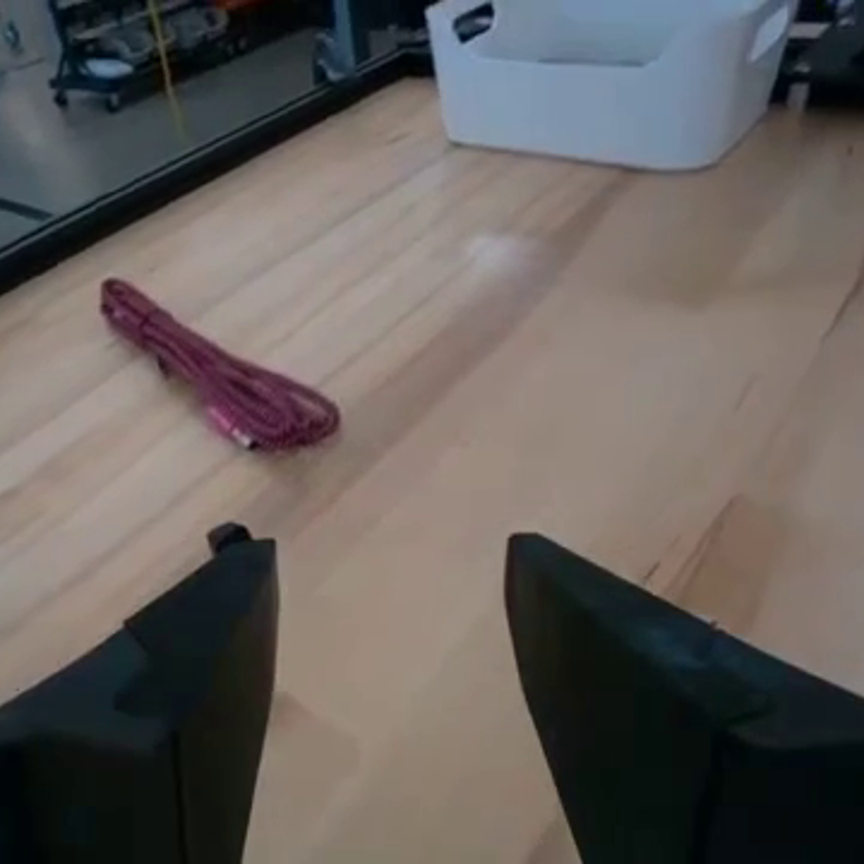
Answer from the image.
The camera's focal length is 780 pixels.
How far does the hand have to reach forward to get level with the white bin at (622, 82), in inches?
Looks like 14.5 in.
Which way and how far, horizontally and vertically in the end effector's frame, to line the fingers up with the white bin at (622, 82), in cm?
Move 14.8 cm right and 9.5 cm up.
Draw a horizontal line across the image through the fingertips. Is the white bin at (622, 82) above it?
Yes.
